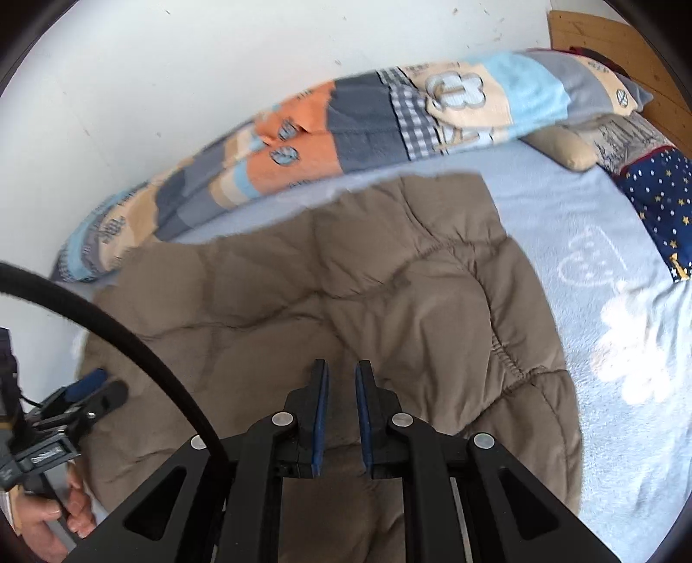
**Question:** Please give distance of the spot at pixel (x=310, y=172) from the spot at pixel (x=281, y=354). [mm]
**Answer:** Approximately 400 mm

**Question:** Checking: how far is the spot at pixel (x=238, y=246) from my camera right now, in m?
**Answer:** Approximately 0.174 m

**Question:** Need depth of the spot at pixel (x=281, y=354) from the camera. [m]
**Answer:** Approximately 0.129 m

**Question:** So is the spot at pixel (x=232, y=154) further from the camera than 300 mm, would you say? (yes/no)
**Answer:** Yes

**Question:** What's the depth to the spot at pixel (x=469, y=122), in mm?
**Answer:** Approximately 322 mm

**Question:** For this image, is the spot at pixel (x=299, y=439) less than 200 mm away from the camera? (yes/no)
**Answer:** Yes

